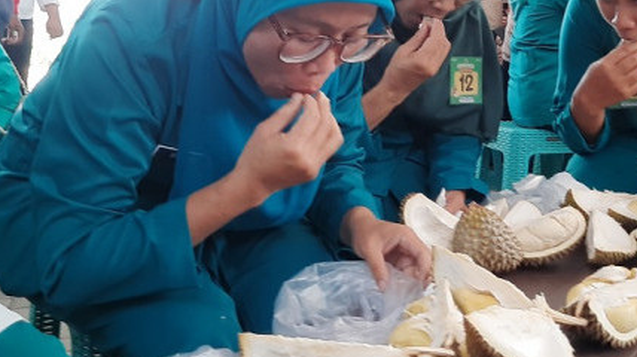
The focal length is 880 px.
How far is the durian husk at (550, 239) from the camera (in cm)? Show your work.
Edges: (520, 248), (586, 222)
Physical size ≈ 11.2 cm
Apparent size = sqrt((586 - 520)^2 + (248 - 222)^2) = 71 px
Depth = focal length * physical size / apparent size = 880 * 11.2 / 71 = 138.8 cm
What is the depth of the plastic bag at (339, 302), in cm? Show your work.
Edges: (282, 286), (418, 299)
Physical size ≈ 18.6 cm
Apparent size = sqrt((418 - 282)^2 + (299 - 286)^2) = 137 px
Depth = focal length * physical size / apparent size = 880 * 18.6 / 137 = 119.5 cm
